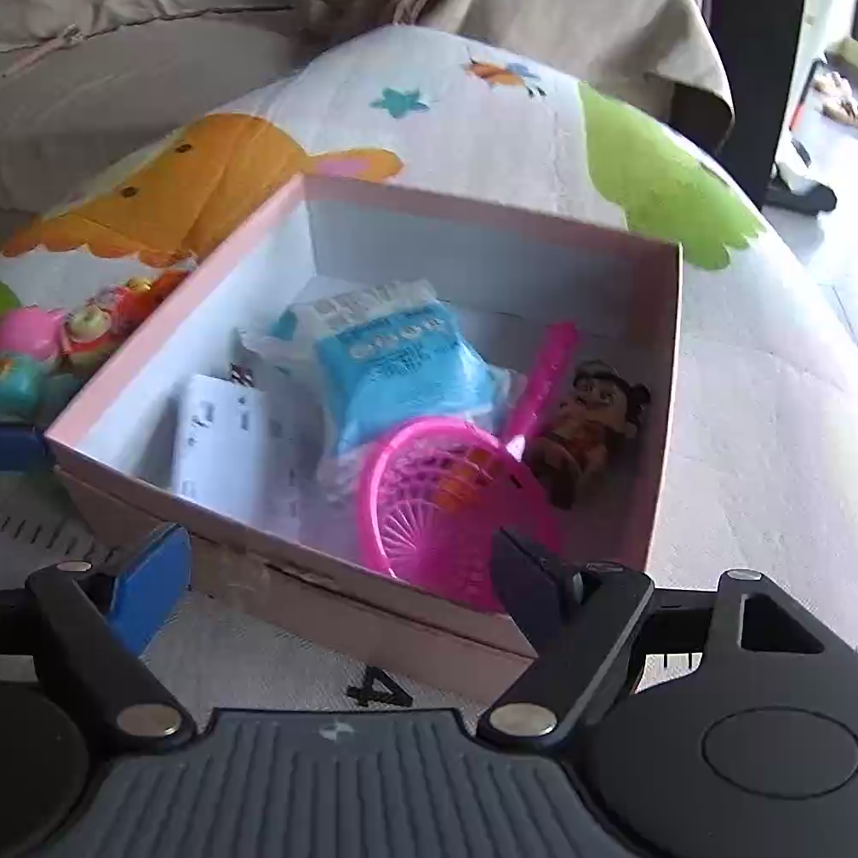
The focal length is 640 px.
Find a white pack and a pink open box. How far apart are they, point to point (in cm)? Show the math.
White pack: at (226, 448), depth ≈ 24.0 cm
Pink open box: at (175, 311), depth ≈ 25.3 cm
Gap across the image ≈ 5.9 cm
Depth gap = 25.3 - 24.0 = 1.3 cm
Distance = sqrt(gap across the image^2 + depth gap^2) = sqrt(5.9^2 + 1.3^2) = 6.0 cm
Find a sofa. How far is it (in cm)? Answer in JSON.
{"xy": [73, 22], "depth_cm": 136.3}
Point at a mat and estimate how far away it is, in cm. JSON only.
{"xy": [797, 448], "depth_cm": 24.4}
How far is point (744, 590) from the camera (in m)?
0.08
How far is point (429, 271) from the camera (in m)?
0.32
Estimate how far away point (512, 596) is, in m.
0.11
